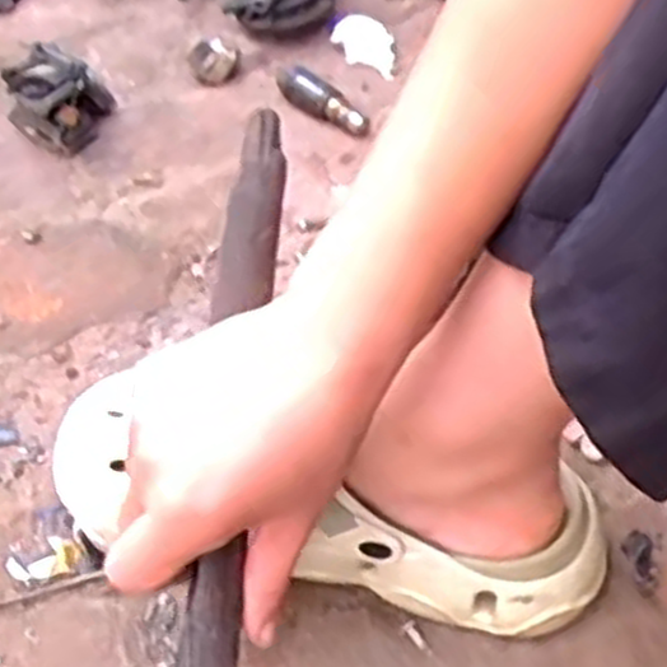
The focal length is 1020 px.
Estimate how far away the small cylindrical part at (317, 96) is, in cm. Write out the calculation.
Edges: (276, 72), (369, 130)
Real span ≈ 8.2 cm
Span in the image = √((369 − 276)² + (130 − 72)²) = 110 px
Depth = focal length × real span / span in the image = 1020 × 8.2 / 110 = 76.0 cm
